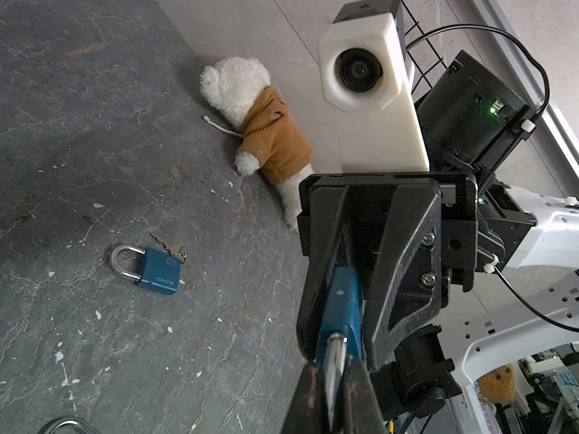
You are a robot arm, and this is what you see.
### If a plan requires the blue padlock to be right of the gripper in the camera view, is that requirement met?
no

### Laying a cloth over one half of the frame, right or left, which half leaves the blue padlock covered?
left

